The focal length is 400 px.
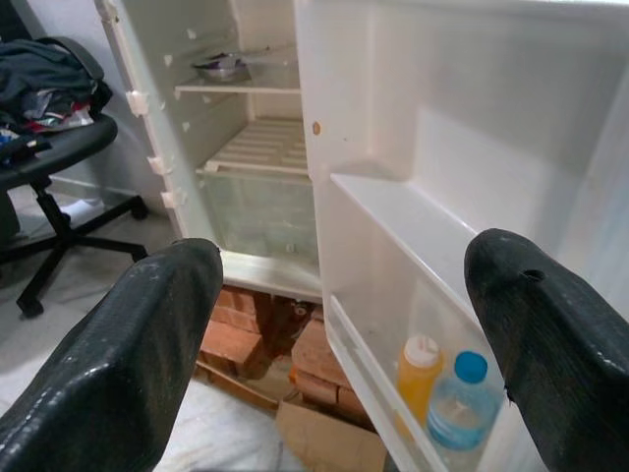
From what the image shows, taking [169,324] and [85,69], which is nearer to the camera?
[169,324]

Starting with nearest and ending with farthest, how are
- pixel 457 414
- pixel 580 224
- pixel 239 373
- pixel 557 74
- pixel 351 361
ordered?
pixel 580 224 → pixel 557 74 → pixel 457 414 → pixel 351 361 → pixel 239 373

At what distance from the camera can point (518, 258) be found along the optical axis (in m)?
0.08

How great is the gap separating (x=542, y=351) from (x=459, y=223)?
32.0 cm

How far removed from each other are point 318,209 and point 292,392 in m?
0.53

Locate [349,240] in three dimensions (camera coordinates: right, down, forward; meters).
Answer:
(0.045, 0.007, 0.565)

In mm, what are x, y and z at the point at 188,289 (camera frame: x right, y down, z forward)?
(-26, 11, 79)

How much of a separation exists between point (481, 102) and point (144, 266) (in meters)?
0.31

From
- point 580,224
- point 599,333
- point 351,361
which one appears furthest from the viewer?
point 351,361

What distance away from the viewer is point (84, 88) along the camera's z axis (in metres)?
1.11

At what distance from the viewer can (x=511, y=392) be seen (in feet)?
0.27

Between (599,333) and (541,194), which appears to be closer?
(599,333)

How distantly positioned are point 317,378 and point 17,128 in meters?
0.98

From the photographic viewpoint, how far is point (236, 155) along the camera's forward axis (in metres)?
0.86

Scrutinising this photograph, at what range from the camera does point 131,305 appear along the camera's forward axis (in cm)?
6.4

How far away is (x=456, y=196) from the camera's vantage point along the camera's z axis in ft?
1.24

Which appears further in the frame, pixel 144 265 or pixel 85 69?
pixel 85 69

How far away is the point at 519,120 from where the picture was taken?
0.935 feet

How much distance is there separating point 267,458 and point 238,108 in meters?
0.78

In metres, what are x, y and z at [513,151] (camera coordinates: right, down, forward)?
(0.146, -0.062, 0.298)

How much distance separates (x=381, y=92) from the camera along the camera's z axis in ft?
1.47

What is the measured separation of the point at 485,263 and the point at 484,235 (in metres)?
0.01

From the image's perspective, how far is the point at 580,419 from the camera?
0.06 m
